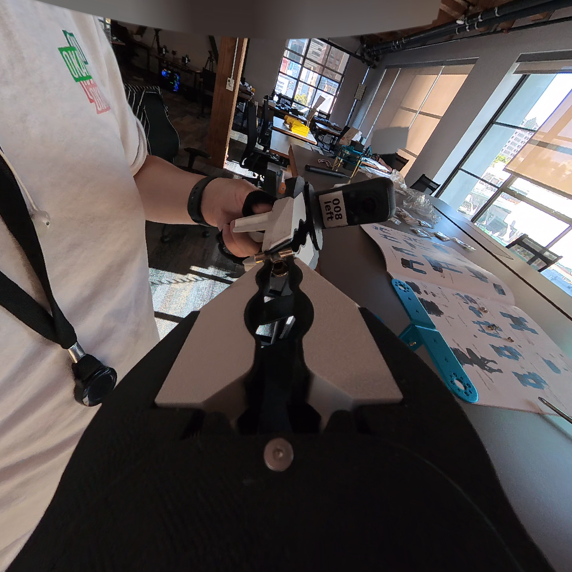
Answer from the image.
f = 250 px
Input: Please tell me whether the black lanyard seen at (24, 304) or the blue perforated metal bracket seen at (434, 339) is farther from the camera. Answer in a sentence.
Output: Comparing the blue perforated metal bracket seen at (434, 339) and the black lanyard seen at (24, 304), the more distant object is the blue perforated metal bracket.
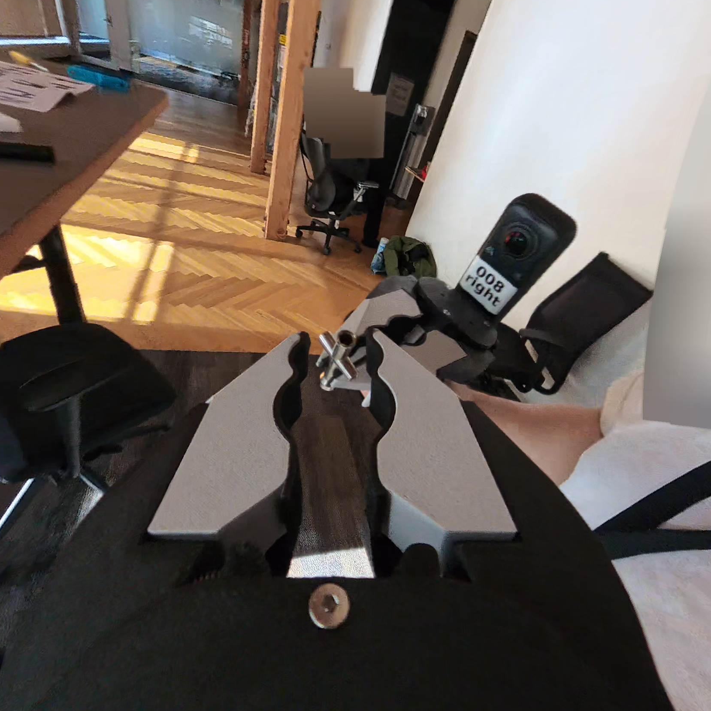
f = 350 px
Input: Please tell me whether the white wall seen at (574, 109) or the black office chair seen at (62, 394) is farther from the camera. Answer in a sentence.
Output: Comparing the black office chair seen at (62, 394) and the white wall seen at (574, 109), the more distant object is the white wall.
